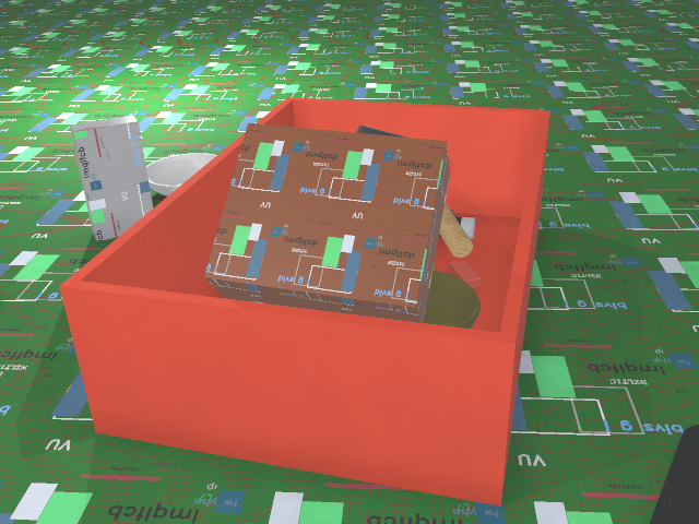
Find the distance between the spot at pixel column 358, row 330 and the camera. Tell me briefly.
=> Roughly 60.5 cm from the viewpoint.
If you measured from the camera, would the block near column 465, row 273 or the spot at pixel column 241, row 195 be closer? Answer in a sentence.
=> The spot at pixel column 241, row 195 sits closer.
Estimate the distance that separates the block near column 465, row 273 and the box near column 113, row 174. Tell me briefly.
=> Somewhere around 53.1 cm.
